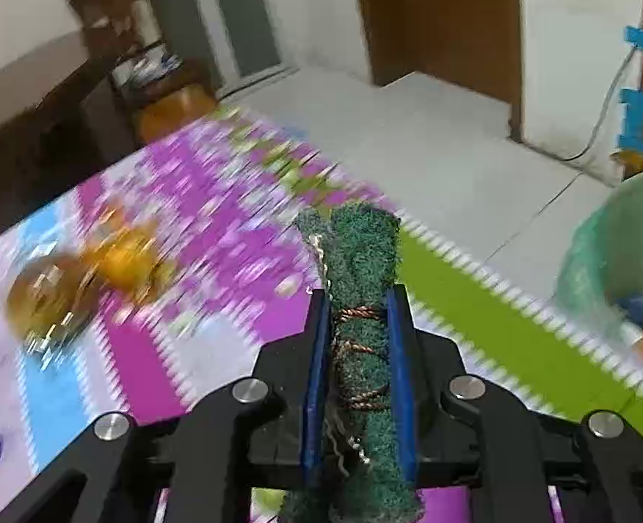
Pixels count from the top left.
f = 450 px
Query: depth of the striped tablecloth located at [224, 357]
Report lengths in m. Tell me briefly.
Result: The striped tablecloth located at [224, 357] sits about 0.29 m away.
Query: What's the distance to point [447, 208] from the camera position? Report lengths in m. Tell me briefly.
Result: It's 1.41 m away.
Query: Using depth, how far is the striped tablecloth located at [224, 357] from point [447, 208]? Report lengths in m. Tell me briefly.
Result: Best guess: 1.23 m.
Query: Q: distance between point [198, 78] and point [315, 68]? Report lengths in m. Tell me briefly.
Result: The distance is about 1.01 m.
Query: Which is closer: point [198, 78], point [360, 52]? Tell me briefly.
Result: Point [198, 78] is the nearer one.
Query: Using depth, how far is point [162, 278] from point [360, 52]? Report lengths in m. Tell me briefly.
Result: Roughly 2.03 m.
